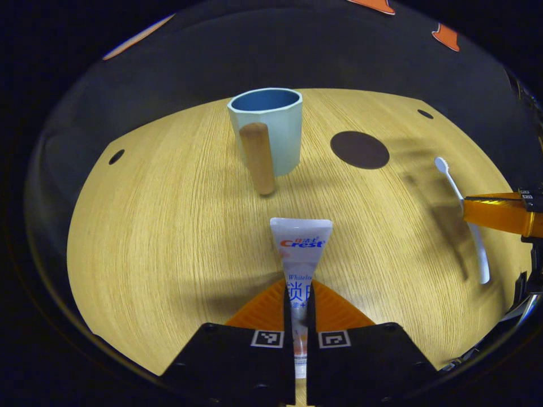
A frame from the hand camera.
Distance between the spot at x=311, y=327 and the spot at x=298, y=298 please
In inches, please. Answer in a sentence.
The real-world distance between the spot at x=311, y=327 and the spot at x=298, y=298 is approximately 1.5 in.
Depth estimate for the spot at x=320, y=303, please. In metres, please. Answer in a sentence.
The spot at x=320, y=303 appears at a camera distance of 0.096 m.
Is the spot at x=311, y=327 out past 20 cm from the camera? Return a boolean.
false
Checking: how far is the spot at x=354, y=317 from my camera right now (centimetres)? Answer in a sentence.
The distance between the lens and the spot at x=354, y=317 is 7.4 cm.
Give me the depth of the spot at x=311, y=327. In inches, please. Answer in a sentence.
From where the picture was taken, the spot at x=311, y=327 is about 2.8 in away.
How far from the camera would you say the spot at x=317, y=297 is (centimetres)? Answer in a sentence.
Looking through the camera, the spot at x=317, y=297 is about 10.6 cm away.
